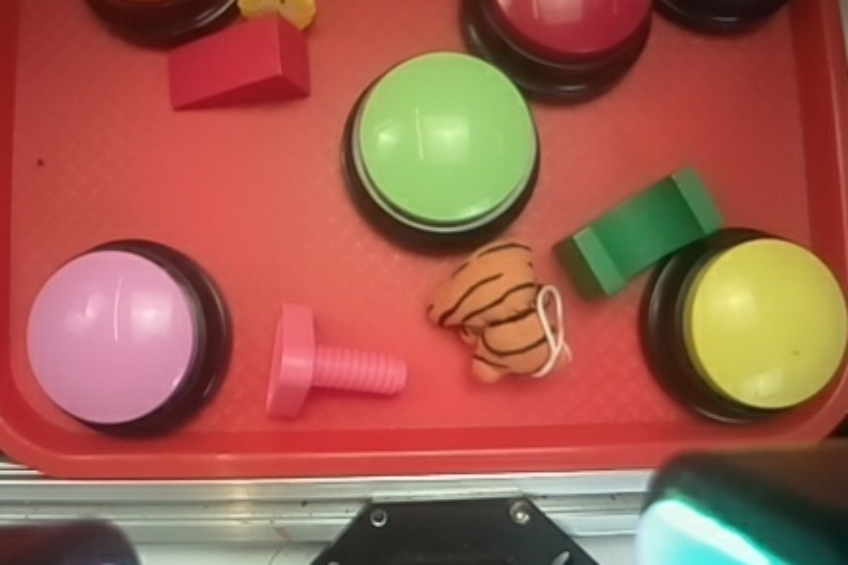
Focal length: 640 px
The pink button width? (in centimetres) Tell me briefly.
Maybe 7.0 cm.
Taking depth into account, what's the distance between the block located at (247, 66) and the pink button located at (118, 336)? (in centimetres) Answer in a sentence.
My estimate is 12.5 cm.
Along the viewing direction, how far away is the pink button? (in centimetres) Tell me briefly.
About 24.6 cm.
